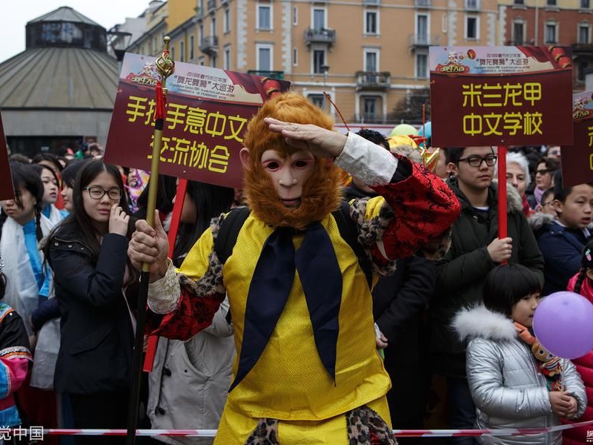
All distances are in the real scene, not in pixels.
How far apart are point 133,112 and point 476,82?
200 centimetres

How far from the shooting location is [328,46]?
4969 cm

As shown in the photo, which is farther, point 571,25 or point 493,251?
point 571,25

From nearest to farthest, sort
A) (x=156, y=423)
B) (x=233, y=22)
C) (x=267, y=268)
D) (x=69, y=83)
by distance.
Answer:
(x=267, y=268) < (x=156, y=423) < (x=69, y=83) < (x=233, y=22)

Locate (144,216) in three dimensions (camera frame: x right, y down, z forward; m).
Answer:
(-0.90, -0.04, 4.01)

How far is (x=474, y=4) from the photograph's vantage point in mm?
51464

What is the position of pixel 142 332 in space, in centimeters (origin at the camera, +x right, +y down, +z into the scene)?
(-53, 38, 231)

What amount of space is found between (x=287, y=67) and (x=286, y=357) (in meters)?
47.8

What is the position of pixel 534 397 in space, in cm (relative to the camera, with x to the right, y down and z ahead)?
(118, 87, 336)

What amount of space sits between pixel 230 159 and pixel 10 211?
1.59 m

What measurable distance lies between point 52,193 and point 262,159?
408cm

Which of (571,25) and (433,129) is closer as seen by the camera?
(433,129)

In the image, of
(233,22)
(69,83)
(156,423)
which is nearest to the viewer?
(156,423)

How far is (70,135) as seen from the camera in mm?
33504

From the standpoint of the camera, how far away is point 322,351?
2312 millimetres

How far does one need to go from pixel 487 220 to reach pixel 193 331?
2145 millimetres

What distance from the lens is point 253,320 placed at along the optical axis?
93.2 inches

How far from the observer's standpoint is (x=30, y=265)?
432 cm

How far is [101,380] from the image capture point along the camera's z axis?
3.42m

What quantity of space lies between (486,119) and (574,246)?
1221 millimetres

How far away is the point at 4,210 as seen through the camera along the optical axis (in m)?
4.42

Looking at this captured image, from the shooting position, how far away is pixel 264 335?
2.34m

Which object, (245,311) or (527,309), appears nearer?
(245,311)
